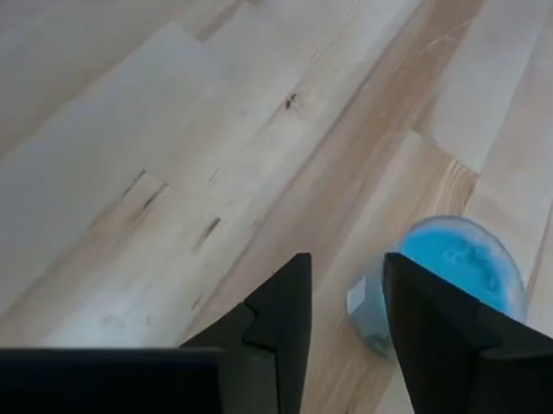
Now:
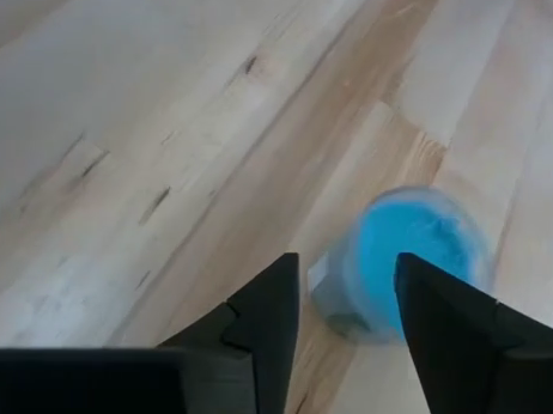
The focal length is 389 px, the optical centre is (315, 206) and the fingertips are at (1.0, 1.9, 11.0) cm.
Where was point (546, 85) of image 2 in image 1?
out of view
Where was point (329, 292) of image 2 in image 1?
[367, 315]
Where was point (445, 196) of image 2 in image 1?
[478, 224]
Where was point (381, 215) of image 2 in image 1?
[415, 244]
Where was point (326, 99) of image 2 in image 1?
[361, 131]
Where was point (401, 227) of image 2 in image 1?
[435, 255]
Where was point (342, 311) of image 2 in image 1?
[380, 332]
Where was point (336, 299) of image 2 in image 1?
[374, 321]
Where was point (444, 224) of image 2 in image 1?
[478, 251]
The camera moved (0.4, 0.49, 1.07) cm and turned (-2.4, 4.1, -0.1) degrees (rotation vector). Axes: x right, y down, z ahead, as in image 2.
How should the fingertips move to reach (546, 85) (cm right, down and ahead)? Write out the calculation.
Same point in image 1: out of view, so can't triangulate
Depth ≈ 24.4 cm
Right of the camera ≈ 14.7 cm
Down from the camera ≈ -7.7 cm
From the fingertips = (right, down, depth) − fingertips = (14.7, -7.7, 24.4) − (1.0, 1.9, 11.0) = (13.7, -9.6, 13.4) cm
Between the fingers? no
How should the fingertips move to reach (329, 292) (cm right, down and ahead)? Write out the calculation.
Same point in image 1: (367, 315)
Lens distortion: small
Corrected for the turn = (367, 315) rotated by (2.4, -4.1, 0.1) degrees = (338, 297)
Disparity in x = 338 − 329 = 9 px, too small to triangulate
Depth ≈ 13.3 cm
Right of the camera = (x − centre x) × depth / focal length = (329 − 315) × 13.3 / 389 = 0.5 cm
Down from the camera = (y − centre y) × depth / focal length = (292 − 206) × 13.3 / 389 = 2.9 cm
From the fingertips = (right, down, depth) − fingertips = (0.5, 2.9, 13.3) − (1.0, 1.9, 11.0) = (-0.5, 1.0, 2.3) cm
Between the fingers? no
